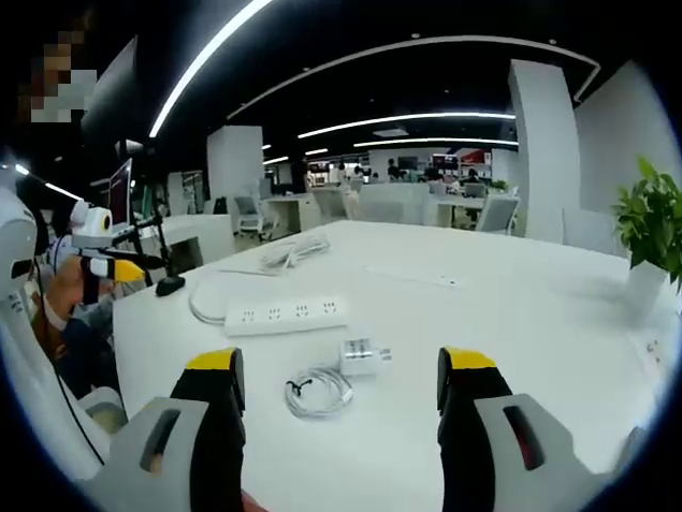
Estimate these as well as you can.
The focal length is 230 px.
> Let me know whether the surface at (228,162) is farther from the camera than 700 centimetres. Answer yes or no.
No
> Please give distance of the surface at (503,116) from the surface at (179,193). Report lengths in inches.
Roughly 291.1 inches
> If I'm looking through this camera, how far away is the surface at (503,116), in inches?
Roughly 115.8 inches
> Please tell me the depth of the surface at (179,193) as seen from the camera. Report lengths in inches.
Roughly 173.5 inches
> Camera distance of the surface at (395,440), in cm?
Roughly 15.6 centimetres
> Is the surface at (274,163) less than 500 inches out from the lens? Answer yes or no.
Yes
